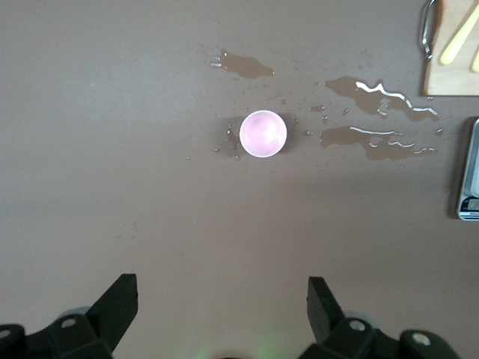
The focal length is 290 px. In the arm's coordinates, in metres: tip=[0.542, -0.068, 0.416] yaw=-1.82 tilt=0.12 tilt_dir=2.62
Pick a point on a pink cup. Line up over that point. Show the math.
Pink cup: at (263, 134)
Where the gripper would land: (243, 170)
Offset right in the picture ≈ 0.037 m
Offset up in the picture ≈ 0.073 m
Picture right, in the arm's axes = (cos(yaw), sin(yaw)) = (cos(-1.82), sin(-1.82)) = (-0.247, -0.969)
Picture up, in the arm's axes = (-sin(yaw), cos(yaw)) = (0.969, -0.247)
Move = offset right · picture right + offset up · picture up = 0.037 · (-0.247, -0.969) + 0.073 · (0.969, -0.247) = (0.062, -0.054) m
Target = tip + move = (0.542, -0.068) + (0.062, -0.054) = (0.604, -0.122) m
Length of the move = √(0.062² + (-0.054)²) = 0.082 m
Already lined up (within 0.02 m)? 0.082 ≥ 0.02, so no
